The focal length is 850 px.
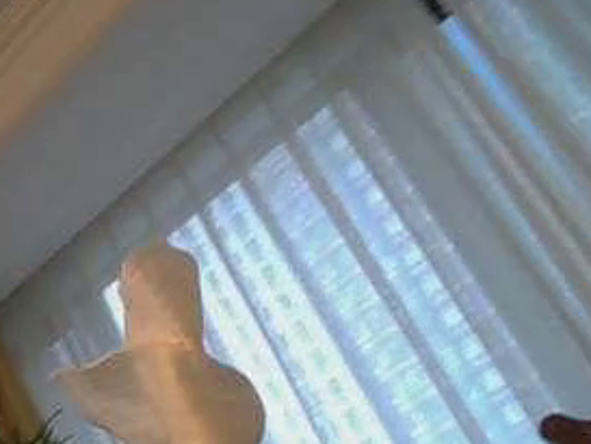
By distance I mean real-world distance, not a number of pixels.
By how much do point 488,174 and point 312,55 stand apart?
680mm

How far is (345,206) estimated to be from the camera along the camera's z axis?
2.67 m

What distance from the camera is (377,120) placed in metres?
2.66

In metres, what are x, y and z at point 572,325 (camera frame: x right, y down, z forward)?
(0.730, 0.282, 2.359)

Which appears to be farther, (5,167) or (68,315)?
(68,315)

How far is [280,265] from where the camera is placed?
9.006 feet

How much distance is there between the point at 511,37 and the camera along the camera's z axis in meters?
2.54

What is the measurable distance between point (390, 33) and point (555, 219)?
746 millimetres

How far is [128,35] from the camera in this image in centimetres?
209.0

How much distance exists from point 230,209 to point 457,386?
93.2 cm

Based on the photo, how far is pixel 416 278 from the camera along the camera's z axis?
2553 mm

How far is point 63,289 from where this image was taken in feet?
10.24

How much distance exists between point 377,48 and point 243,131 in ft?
1.63

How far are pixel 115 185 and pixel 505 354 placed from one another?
1.28 m

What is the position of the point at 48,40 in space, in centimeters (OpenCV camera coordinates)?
(-60.2, -44.4, 206.4)

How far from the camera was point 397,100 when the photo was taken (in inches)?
104.29

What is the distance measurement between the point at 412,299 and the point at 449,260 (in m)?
0.15

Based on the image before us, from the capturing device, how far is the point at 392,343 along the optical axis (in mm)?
2561

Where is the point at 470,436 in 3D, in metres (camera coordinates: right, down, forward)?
(0.492, 0.608, 2.432)
